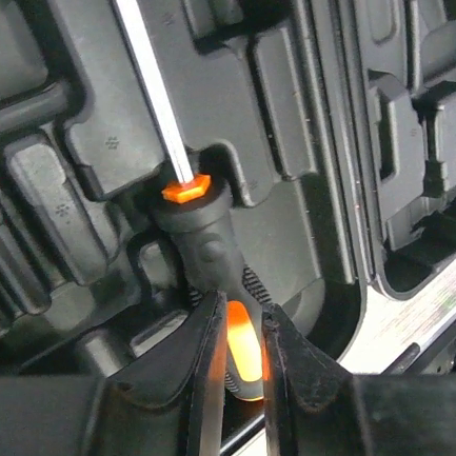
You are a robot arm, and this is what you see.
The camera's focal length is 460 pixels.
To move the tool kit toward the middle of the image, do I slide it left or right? right
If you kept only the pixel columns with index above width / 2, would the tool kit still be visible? no
